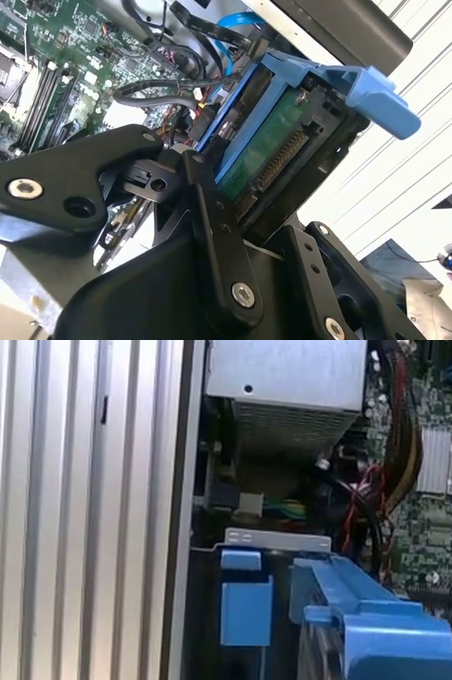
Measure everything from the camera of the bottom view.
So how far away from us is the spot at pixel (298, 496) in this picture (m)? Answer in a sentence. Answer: In camera coordinates, the spot at pixel (298, 496) has a depth of 0.331 m.
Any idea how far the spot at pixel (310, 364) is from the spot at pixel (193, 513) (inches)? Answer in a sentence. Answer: The vector from the spot at pixel (310, 364) to the spot at pixel (193, 513) has a length of 3.0 in.
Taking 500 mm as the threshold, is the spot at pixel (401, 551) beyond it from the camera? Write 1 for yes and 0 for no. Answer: 0
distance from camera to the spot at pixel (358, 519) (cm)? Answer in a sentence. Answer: The camera sees the spot at pixel (358, 519) at a depth of 32.0 cm.
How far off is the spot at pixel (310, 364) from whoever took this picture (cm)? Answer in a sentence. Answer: From the lens, the spot at pixel (310, 364) is about 22.8 cm away.
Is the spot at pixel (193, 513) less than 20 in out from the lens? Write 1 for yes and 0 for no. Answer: 1
